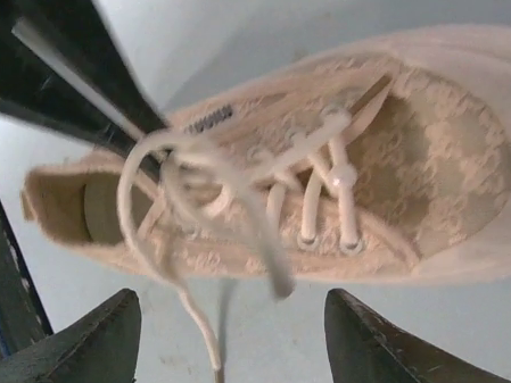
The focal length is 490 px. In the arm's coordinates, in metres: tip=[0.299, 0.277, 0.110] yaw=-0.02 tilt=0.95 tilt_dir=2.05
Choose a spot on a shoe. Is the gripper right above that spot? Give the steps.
Shoe: at (425, 159)
Spot straight below the gripper: (307, 274)
Offset right in the image ≈ 0.040 m
Offset up in the image ≈ 0.044 m
Image right, in the arm's axes = (cos(yaw), sin(yaw)) = (cos(-0.02), sin(-0.02)) = (1.000, -0.020)
Image up, in the arm's axes = (-sin(yaw), cos(yaw)) = (0.020, 1.000)
Move = offset right · image right + offset up · image up = 0.040 · (1.000, -0.020) + 0.044 · (0.020, 1.000) = (0.041, 0.043) m
Goal = tip + move = (0.299, 0.277) + (0.041, 0.043) = (0.340, 0.320) m
Distance to move = √(0.041² + 0.043²) = 0.059 m
Lined up (within 0.02 m)? 0.059 ≥ 0.02, so no
